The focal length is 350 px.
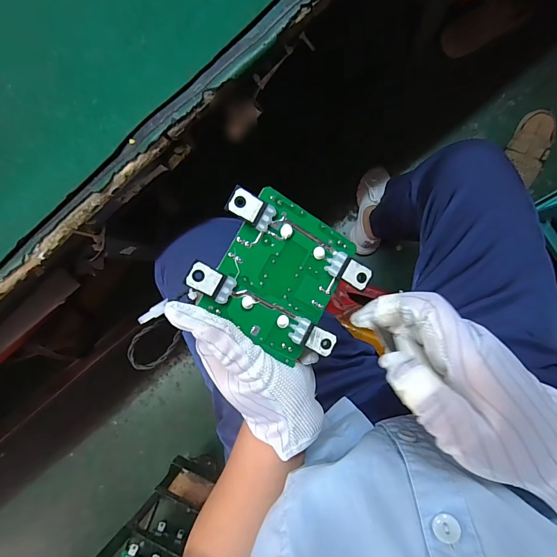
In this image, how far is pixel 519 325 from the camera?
38.5 centimetres

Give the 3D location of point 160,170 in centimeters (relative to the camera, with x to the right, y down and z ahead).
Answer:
(-12.3, -11.2, 36.5)

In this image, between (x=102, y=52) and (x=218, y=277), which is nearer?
(x=218, y=277)

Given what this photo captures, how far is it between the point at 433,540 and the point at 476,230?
369mm

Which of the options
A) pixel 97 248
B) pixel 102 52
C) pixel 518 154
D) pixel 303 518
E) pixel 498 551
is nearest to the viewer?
pixel 498 551

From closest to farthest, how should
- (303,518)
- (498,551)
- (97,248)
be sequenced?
(498,551)
(303,518)
(97,248)

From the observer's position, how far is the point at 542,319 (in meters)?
0.388

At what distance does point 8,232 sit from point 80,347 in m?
0.682

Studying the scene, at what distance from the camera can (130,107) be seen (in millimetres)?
314

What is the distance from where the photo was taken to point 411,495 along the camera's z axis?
190 millimetres

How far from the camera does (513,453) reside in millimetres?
174

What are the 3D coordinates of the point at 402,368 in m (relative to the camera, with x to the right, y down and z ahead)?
(0.067, 0.048, 0.189)

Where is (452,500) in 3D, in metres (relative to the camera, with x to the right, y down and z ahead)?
(0.090, 0.115, 0.181)

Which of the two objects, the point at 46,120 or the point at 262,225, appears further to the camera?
the point at 46,120

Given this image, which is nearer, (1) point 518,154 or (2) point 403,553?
(2) point 403,553

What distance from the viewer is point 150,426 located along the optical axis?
44.65 inches

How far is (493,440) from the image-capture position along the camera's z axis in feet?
0.561

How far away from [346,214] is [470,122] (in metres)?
0.404

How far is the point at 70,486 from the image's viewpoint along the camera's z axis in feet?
3.642

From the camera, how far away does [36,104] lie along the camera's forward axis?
332mm

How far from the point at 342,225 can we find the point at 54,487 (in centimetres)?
121.2

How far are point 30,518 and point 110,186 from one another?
1348mm

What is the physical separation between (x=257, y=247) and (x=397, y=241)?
0.832m
